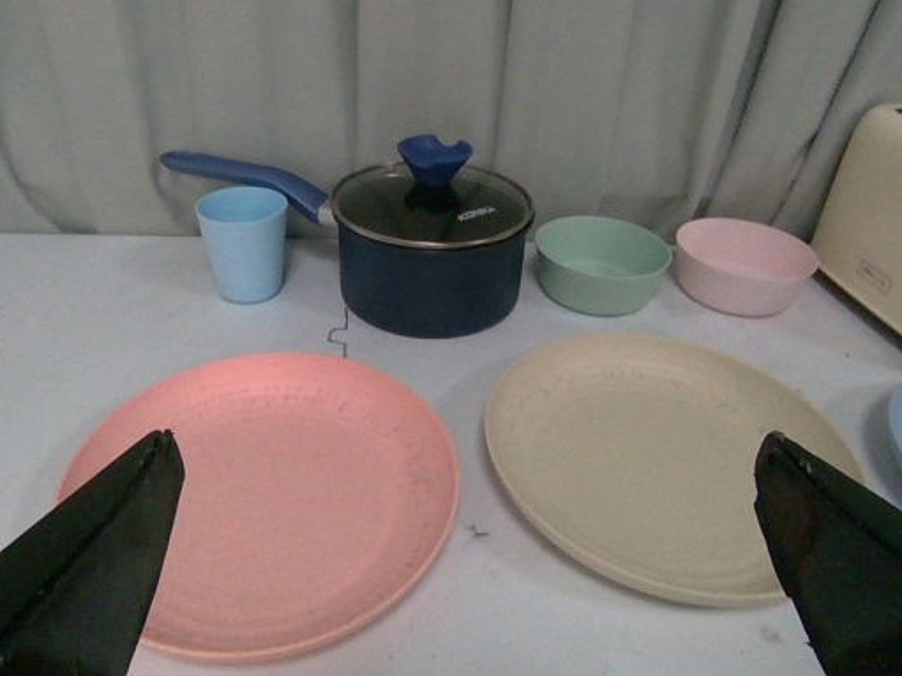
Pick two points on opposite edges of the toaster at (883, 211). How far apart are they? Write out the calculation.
Actual size ~ 18.4 cm
Edges: (883, 106), (883, 322)
Size in pixels = 322 - 106 = 216 px
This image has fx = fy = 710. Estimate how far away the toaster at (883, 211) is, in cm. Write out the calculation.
Distance = focal length * actual size / size in pixels = 710 * 18.4 / 216 = 60.5 cm
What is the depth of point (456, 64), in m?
0.60
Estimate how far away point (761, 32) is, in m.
0.60
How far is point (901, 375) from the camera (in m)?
0.55
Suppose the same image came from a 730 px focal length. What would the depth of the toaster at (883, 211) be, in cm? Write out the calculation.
Distance = focal length * actual size / size in pixels = 730 * 18.4 / 216 = 62.2 cm
